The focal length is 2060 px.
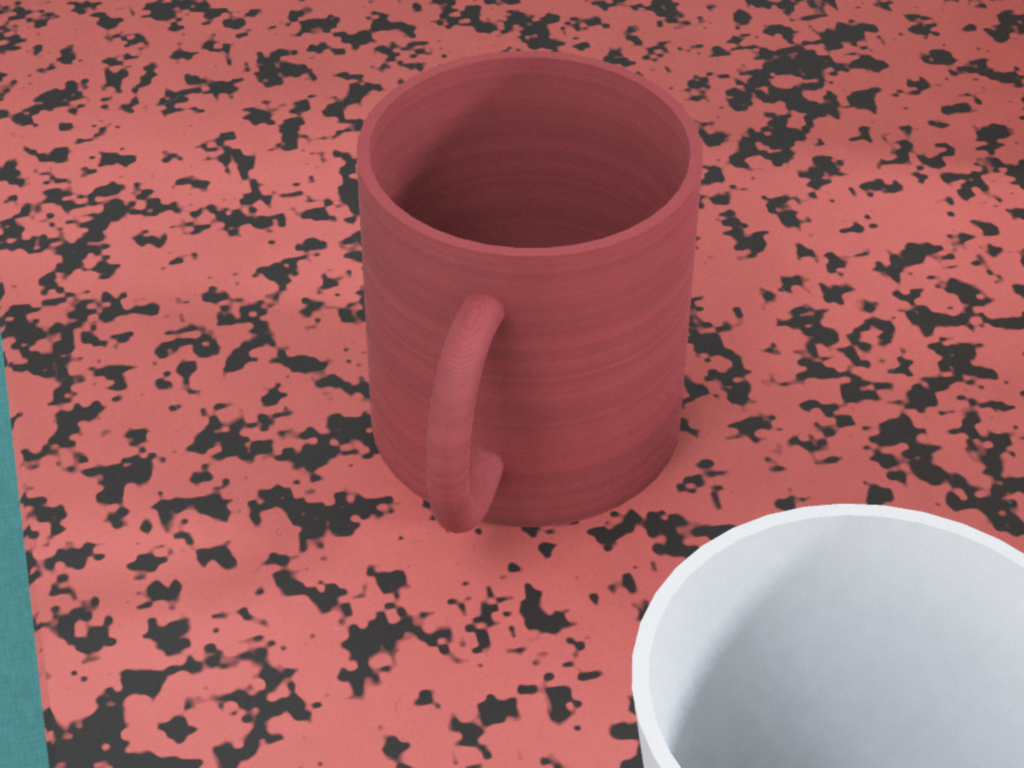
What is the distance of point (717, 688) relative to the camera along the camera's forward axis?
1.354 ft

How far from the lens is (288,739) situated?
18.87 inches

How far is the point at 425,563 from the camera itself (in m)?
0.520

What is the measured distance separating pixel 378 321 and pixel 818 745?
0.155 m

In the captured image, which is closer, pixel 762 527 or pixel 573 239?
pixel 762 527

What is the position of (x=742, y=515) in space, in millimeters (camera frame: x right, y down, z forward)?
(60, 34, 533)

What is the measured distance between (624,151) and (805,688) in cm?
16.9

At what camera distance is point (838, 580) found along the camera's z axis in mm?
409

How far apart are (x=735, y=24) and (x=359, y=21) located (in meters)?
0.128

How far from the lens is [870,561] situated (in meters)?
0.406

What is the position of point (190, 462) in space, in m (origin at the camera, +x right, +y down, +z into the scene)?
(-0.085, 0.021, 0.546)

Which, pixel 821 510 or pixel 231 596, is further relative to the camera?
pixel 231 596

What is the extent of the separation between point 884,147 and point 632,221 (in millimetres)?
137

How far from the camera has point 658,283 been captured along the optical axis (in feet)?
1.614

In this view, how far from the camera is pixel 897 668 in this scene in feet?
1.376

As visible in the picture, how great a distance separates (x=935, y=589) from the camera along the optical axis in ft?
1.330

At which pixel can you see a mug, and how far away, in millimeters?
(528, 311), 480 millimeters
